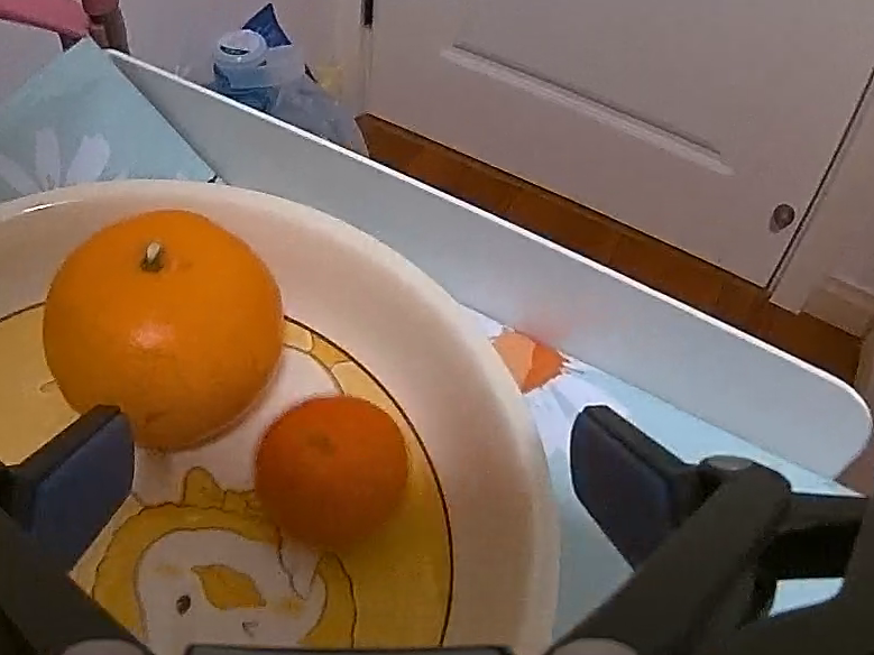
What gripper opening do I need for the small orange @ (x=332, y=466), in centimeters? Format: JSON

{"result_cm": 3.7}

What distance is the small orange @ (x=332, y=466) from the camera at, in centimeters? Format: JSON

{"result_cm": 18.0}

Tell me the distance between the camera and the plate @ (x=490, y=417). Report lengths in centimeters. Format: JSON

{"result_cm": 19.2}

